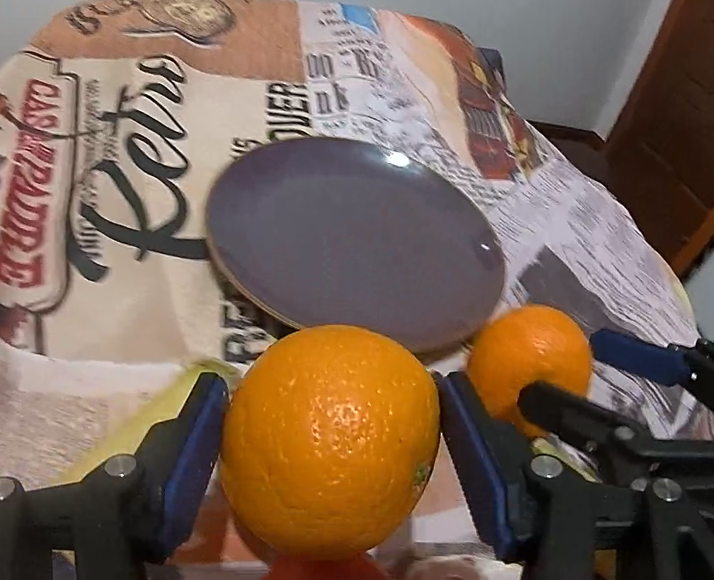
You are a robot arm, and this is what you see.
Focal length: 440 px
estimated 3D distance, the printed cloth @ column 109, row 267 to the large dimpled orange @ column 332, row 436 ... 0.192 meters
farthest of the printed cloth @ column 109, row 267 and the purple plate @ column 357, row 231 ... The purple plate
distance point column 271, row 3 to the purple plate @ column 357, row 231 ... 0.458 meters
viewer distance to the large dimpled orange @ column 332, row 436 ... 0.091 meters
